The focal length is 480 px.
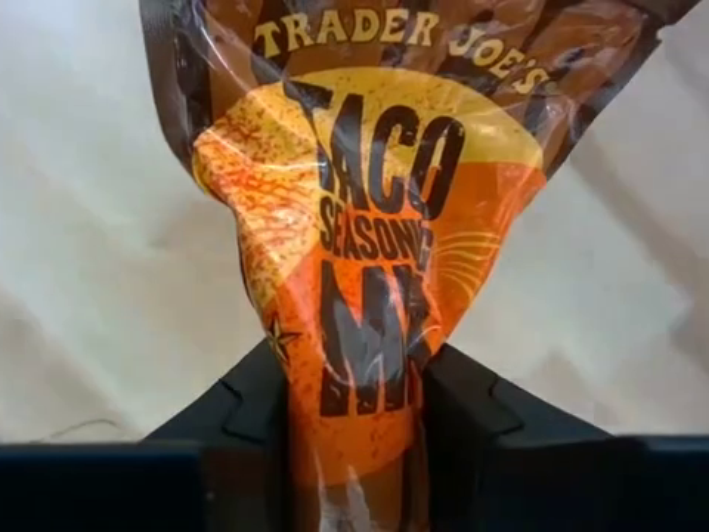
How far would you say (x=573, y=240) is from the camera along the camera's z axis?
16.4cm

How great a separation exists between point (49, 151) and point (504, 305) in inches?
6.51

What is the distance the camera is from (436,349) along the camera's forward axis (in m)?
0.085

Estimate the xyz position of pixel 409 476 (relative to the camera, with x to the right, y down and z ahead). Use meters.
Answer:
(0.008, 0.032, 0.074)

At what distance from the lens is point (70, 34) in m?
0.150

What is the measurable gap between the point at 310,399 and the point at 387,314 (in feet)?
0.055

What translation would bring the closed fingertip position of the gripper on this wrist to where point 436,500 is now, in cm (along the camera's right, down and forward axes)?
(1.3, 1.9, -3.2)

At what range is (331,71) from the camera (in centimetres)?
7.6

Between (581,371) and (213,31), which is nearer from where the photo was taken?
(213,31)

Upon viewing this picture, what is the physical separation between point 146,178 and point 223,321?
0.056m

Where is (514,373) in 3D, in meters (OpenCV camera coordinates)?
(0.055, 0.037, 0.171)

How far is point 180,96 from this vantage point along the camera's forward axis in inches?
2.91

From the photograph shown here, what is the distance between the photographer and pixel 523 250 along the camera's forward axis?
0.164 m

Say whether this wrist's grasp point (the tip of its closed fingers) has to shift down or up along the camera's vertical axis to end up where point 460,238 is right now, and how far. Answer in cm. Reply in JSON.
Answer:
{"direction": "up", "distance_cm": 2.2}

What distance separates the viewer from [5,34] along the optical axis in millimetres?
150

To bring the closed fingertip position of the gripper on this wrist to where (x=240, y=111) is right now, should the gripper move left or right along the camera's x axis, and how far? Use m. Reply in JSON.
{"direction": "left", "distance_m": 0.018}

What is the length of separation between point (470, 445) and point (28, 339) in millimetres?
170

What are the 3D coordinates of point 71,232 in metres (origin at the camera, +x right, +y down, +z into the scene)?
(-0.100, -0.012, 0.161)

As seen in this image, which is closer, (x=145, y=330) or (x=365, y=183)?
(x=365, y=183)

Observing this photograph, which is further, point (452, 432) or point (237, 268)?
point (237, 268)

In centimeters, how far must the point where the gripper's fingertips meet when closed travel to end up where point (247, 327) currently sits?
6.9

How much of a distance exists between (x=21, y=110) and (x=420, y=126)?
0.490 feet

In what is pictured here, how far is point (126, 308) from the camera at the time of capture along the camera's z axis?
0.166m

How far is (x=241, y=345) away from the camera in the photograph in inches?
6.63
